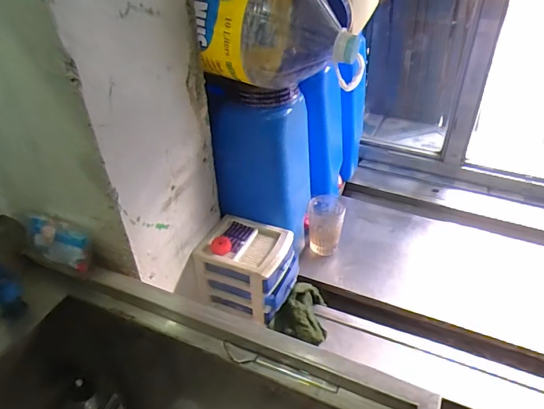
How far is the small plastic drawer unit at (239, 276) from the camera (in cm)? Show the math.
Endpoints: (197, 245), (293, 285)
Real size ≈ 21.6 cm
Size in the image = sqrt((293 - 197)^2 + (285 - 245)^2) = 104 px
Focal length ≈ 430 px
Depth = focal length * real size / size in the image = 430 * 21.6 / 104 = 89.3 cm
